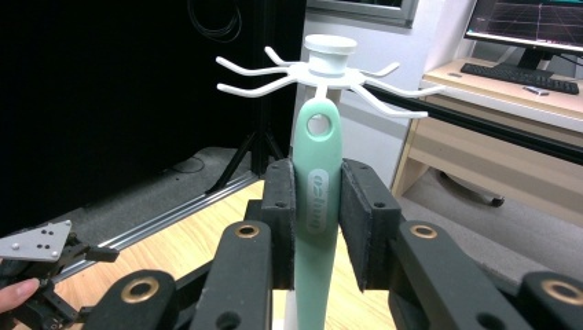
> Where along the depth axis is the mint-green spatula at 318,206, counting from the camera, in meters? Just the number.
0.109
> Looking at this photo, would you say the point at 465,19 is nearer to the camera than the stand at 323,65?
no
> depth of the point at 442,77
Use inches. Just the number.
49.7
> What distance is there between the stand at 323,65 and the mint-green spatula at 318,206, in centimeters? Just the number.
7.1
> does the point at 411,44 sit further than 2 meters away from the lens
no
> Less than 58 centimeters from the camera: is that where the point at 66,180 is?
no
